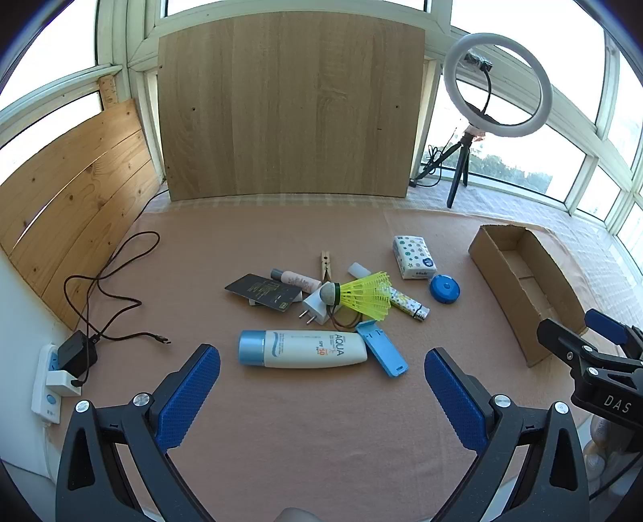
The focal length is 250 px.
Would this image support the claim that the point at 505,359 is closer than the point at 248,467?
No

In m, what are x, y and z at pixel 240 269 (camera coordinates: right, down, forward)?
(-0.126, -0.006, 0.363)

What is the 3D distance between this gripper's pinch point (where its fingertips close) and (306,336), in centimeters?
14.6

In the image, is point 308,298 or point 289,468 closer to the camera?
point 289,468

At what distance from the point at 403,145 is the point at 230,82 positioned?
1.250ft

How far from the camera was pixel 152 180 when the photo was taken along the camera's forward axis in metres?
0.499

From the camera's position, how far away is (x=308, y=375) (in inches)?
10.41

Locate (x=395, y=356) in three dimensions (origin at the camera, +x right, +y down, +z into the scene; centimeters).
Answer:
(8.8, 10.0, 27.8)

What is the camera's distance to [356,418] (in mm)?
233

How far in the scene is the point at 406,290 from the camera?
0.353m

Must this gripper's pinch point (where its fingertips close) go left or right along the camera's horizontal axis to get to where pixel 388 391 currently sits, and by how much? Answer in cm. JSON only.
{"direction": "right", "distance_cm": 7.5}

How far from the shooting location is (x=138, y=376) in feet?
0.764

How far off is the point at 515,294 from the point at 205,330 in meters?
0.453

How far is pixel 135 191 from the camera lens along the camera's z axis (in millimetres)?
434

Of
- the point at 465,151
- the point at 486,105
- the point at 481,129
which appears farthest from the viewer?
the point at 465,151

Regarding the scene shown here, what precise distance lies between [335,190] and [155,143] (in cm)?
49.7

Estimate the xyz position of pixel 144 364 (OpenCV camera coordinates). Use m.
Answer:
(-0.234, 0.119, 0.245)

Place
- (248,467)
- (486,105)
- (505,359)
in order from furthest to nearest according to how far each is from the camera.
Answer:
(486,105)
(505,359)
(248,467)

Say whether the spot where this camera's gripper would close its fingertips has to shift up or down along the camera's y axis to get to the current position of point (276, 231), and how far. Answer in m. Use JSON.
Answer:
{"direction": "up", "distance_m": 0.110}

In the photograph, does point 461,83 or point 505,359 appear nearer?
point 505,359

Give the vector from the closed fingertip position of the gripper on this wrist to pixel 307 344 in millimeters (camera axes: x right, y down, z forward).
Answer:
(-16, 43, 131)

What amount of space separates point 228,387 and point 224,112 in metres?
0.480

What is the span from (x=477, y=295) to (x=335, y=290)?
0.825 feet

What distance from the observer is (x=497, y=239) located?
0.407 meters

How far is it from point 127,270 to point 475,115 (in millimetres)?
783

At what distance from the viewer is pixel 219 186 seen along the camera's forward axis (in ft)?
1.593

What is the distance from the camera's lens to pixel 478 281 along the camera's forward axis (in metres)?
0.372
